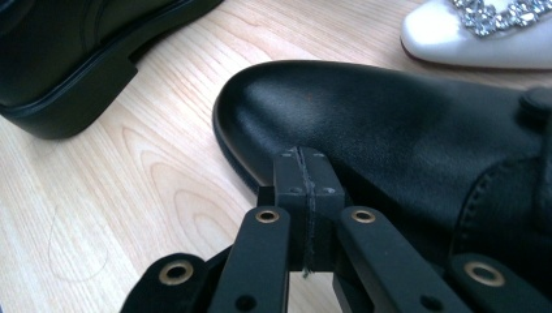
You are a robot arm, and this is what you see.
1. Which is nearer to us in this shot, pixel (x=494, y=42) or pixel (x=46, y=243)? Reply in plain English.
The closer one is pixel (x=494, y=42).
2. Camera-wise, pixel (x=538, y=17) or pixel (x=466, y=218), which is closer? Reply in plain English.
Looks like pixel (x=466, y=218).
3. Pixel (x=406, y=38) or pixel (x=234, y=35): which one is nearer the camera? Reply in plain English.
Should be pixel (x=406, y=38).
